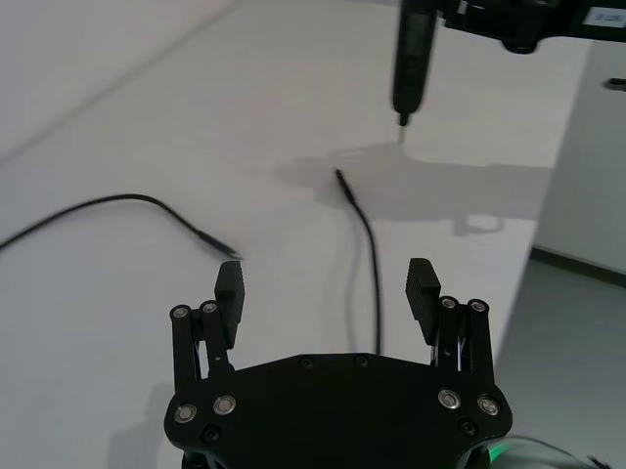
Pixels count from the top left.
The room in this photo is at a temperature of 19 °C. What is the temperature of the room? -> 19 °C
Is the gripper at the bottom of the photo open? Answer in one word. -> Yes
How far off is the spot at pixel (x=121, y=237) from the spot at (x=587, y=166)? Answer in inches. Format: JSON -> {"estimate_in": 42.3}
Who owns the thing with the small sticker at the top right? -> Can't tell from the photo
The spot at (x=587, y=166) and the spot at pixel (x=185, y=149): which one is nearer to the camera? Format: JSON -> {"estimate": "spot at pixel (x=185, y=149)"}
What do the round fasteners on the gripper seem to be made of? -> Metal, it seems
